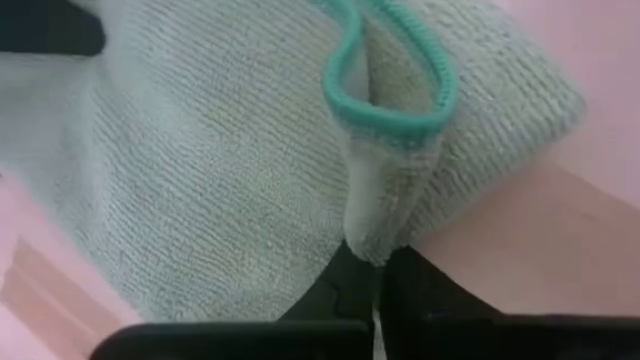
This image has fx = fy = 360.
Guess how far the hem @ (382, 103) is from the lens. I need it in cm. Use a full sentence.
Measured from the camera, the hem @ (382, 103) is 10.5cm away.
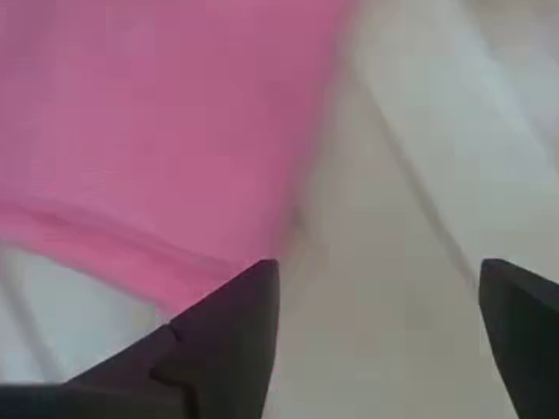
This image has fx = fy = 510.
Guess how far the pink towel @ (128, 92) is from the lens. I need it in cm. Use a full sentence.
Measured from the camera, the pink towel @ (128, 92) is 20.9cm away.
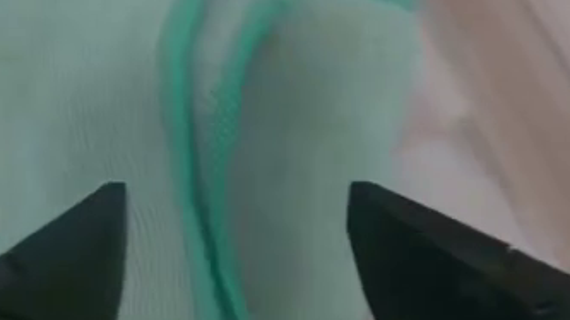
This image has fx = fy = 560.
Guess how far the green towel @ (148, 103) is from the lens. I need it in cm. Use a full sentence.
Measured from the camera, the green towel @ (148, 103) is 16.6cm away.
